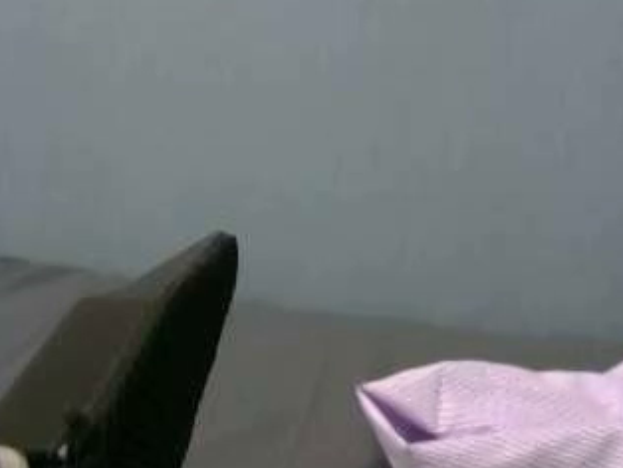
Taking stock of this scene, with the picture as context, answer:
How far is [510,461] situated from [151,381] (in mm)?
353

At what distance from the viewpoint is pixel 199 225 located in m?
0.807

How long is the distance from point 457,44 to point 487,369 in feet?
1.143

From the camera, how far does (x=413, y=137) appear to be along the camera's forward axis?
73.8cm

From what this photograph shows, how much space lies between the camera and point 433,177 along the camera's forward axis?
741 millimetres

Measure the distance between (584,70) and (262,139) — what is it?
37.3cm

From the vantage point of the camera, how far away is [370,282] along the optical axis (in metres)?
0.777

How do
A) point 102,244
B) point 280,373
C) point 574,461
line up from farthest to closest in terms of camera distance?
1. point 102,244
2. point 280,373
3. point 574,461

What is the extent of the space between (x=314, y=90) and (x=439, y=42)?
0.148 meters

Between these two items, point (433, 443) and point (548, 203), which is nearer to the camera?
point (433, 443)

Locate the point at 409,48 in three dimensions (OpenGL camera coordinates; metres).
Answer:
(0.112, 0.157, -0.722)

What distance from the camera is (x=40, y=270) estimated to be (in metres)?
0.784

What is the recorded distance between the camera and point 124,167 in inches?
31.76

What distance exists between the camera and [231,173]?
0.784 metres

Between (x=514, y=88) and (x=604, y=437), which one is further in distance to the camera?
(x=514, y=88)

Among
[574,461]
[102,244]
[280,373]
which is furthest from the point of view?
[102,244]

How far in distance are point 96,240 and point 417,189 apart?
1.288 ft

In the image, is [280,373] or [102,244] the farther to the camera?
[102,244]

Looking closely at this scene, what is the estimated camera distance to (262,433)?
0.544 m

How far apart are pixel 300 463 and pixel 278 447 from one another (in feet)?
0.081

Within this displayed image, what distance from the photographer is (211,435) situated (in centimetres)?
54.5

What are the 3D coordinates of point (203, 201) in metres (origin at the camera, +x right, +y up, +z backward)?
(-0.124, 0.028, -0.796)

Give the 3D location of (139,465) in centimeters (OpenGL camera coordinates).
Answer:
(-2.4, -2.5, -9.8)
